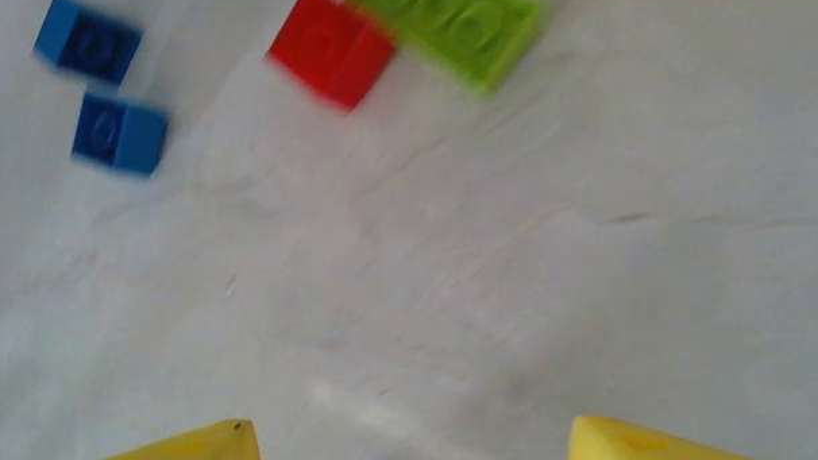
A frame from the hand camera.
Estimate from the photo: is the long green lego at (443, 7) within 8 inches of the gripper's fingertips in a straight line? Yes.
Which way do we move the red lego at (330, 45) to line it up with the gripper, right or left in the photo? right
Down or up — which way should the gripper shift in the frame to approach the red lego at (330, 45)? up
